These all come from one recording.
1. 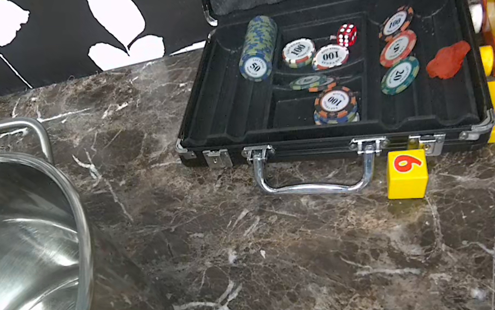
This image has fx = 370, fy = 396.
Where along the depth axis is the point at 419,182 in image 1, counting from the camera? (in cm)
30.7
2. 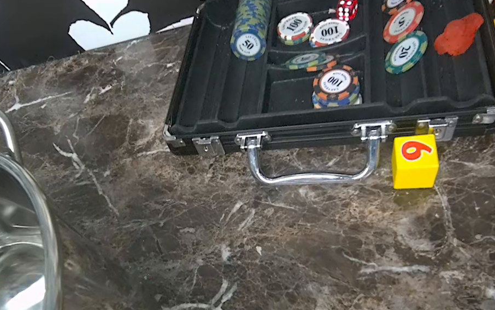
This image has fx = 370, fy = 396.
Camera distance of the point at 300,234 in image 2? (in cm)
30.4
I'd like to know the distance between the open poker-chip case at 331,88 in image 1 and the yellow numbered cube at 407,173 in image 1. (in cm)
12.2
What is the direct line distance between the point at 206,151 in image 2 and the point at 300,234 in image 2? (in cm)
11.8
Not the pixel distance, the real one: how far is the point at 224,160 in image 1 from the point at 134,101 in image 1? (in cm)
20.7
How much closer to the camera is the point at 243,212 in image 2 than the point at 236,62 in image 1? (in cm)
15.6
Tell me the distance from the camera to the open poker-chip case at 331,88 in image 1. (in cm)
39.3
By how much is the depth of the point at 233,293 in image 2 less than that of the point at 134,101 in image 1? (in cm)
23.3
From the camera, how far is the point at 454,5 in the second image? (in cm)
37.5
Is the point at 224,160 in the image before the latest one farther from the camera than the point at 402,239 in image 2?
Yep
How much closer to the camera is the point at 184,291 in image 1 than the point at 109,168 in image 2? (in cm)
7.7
